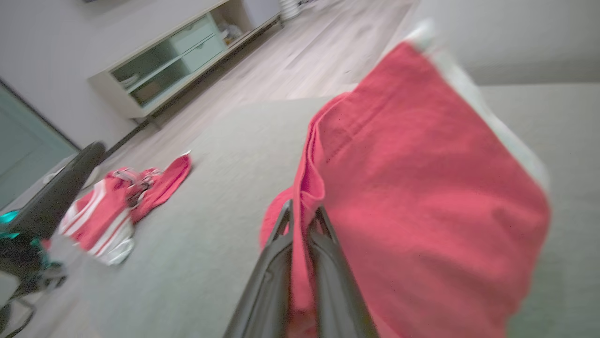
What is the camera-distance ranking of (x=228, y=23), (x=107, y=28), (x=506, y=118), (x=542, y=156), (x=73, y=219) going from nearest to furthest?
(x=542, y=156), (x=506, y=118), (x=73, y=219), (x=107, y=28), (x=228, y=23)

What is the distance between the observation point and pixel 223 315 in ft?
0.715

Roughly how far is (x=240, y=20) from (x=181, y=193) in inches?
106.23

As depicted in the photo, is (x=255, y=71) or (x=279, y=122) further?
(x=255, y=71)

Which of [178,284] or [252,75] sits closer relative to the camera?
[178,284]

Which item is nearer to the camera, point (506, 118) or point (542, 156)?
point (542, 156)

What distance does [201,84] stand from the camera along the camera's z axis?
230.0cm

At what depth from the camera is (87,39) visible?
1605 millimetres

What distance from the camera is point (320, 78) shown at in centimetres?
141.9

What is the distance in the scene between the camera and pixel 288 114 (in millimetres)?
430

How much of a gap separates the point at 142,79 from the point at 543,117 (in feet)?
7.527

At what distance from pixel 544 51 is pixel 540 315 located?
0.440m

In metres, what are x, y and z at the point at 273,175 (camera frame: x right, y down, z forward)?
(-0.036, -0.017, 0.313)

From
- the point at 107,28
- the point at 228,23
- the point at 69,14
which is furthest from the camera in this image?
the point at 228,23

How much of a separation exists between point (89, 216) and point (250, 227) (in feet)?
0.958

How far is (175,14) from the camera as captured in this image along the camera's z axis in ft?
6.748

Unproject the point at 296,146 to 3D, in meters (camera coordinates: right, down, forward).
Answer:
(-0.006, -0.062, 0.341)

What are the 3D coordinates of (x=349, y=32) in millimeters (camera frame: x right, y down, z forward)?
(382, -1211, 1779)

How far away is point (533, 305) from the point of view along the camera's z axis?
0.445 ft

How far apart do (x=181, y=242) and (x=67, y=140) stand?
6.755 feet

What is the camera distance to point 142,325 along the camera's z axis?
0.258m

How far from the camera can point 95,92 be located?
1.711 meters

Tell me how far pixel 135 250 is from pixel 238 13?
2.778 meters
